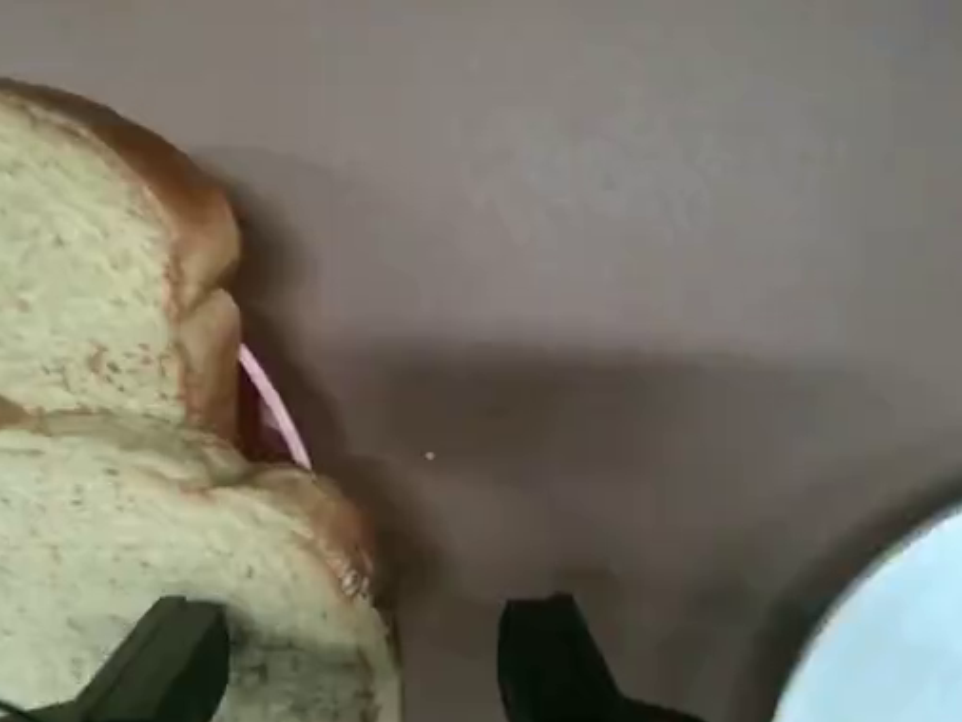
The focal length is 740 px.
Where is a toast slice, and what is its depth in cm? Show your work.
Position in the image: (25, 247)
Opposite edges: (16, 402), (56, 91)
Size in pixels = √((56 − 16)² + (402 − 91)²) = 314 px
Physical size ≈ 7.4 cm
Depth = focal length × physical size / size in pixels = 740 × 7.4 / 314 = 17.4 cm
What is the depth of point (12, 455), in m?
0.17
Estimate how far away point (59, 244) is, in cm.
15.8
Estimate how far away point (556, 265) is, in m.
0.19
